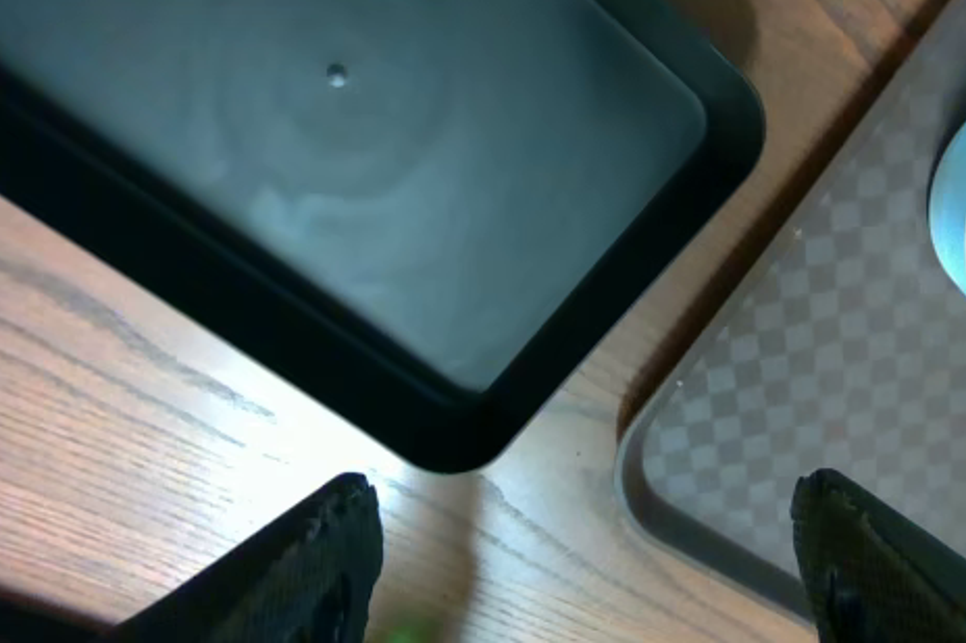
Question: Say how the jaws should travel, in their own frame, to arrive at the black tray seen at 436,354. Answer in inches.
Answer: 2.4 in to the left, 3.5 in down and 6.8 in forward.

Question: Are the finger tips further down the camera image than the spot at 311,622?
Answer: No.

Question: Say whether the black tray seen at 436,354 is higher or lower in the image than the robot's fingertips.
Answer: Higher.

